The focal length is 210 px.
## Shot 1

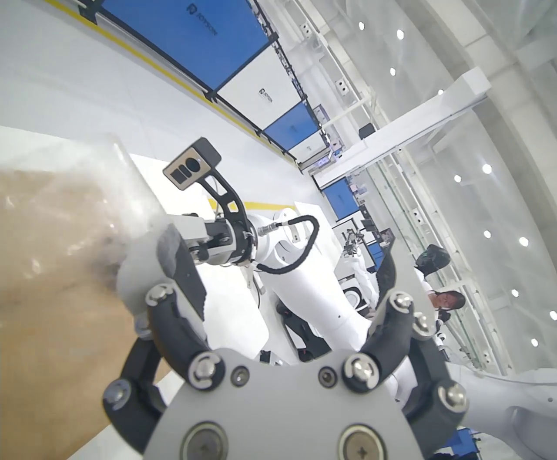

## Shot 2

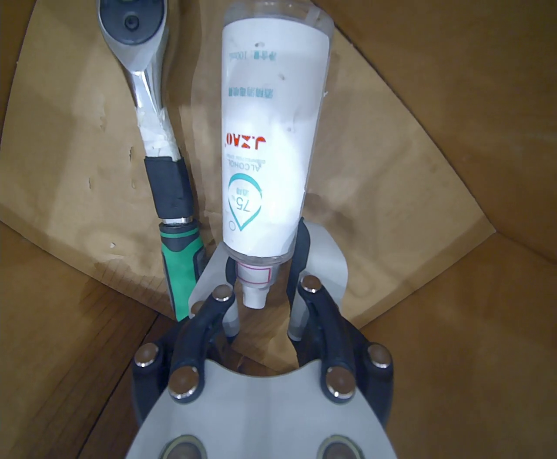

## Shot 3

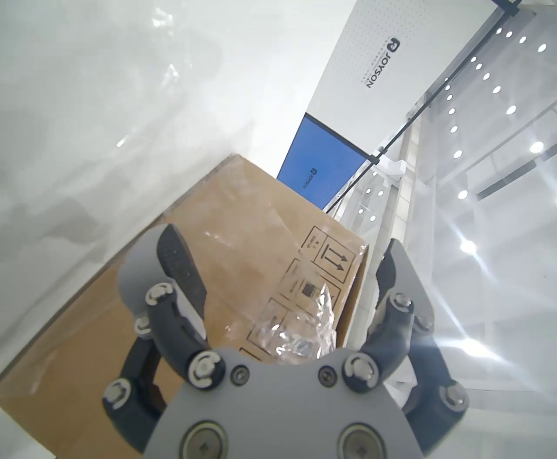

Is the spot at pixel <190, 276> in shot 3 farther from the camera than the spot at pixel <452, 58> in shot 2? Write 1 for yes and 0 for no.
1
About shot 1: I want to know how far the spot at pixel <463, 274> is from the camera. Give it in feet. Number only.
17.2
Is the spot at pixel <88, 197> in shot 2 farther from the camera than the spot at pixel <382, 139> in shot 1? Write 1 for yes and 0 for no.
0
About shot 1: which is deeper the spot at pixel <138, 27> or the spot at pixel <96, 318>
spot at pixel <138, 27>
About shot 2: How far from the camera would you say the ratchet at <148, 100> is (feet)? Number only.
0.3
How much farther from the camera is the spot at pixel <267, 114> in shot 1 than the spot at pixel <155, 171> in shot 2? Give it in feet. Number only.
11.0
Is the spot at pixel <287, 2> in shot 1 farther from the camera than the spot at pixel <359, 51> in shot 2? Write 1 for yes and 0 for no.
1
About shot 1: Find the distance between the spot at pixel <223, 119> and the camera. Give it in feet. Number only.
9.3
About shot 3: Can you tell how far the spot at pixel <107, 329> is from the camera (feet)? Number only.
0.4
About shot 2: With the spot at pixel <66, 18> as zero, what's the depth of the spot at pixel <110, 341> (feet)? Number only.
0.2
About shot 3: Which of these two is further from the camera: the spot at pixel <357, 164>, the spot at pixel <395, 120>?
spot at pixel <357, 164>
